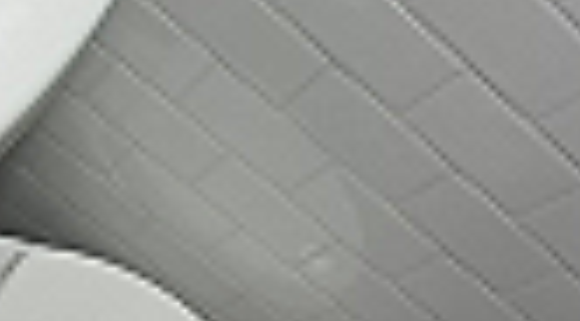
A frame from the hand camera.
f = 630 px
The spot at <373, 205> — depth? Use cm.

About 67.0 centimetres from the camera.

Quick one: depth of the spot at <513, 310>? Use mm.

Roughly 698 millimetres.

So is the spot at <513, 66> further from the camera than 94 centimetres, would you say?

No.

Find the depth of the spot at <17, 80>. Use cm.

Approximately 37.2 centimetres.

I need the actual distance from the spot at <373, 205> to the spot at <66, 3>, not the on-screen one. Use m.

Approximately 0.385 metres.

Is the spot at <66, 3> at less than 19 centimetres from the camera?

No.

